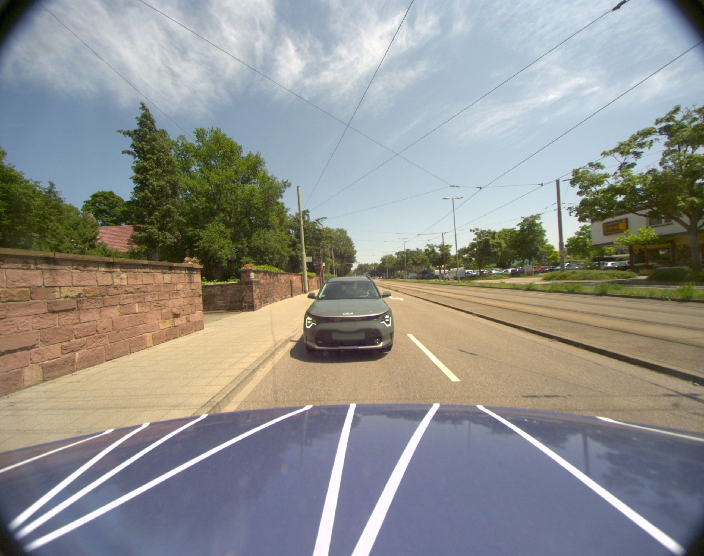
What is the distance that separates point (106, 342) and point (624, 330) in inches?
446

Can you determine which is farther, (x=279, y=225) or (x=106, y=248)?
(x=279, y=225)

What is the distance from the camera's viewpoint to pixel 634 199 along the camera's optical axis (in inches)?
678

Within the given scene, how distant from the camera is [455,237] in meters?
28.7

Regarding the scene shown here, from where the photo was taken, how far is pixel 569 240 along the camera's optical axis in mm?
51487

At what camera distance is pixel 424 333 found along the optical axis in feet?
23.6

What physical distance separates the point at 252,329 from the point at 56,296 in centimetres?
466

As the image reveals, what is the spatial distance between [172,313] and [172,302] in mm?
285

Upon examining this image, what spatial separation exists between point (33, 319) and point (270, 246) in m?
26.0

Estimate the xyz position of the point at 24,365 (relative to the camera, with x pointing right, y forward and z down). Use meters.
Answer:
(-4.61, 3.46, 1.18)

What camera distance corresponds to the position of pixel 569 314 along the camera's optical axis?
27.7 feet

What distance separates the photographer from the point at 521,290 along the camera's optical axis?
647 inches

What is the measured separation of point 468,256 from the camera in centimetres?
4388

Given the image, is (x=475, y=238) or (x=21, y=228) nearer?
(x=21, y=228)

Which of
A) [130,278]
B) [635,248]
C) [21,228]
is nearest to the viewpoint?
[130,278]

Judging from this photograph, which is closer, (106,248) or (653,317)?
(653,317)

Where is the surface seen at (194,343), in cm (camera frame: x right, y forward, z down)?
(-416, 647, 164)

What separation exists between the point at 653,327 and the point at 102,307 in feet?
40.2

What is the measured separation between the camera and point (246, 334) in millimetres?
7451

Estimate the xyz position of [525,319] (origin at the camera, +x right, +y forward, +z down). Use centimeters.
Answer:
(556, 802, 127)

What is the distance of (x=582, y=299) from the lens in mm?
11521

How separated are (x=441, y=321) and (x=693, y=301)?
8.26 meters

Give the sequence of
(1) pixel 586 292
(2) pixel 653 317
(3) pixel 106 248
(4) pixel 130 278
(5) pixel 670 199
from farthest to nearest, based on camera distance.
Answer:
(3) pixel 106 248, (5) pixel 670 199, (1) pixel 586 292, (2) pixel 653 317, (4) pixel 130 278
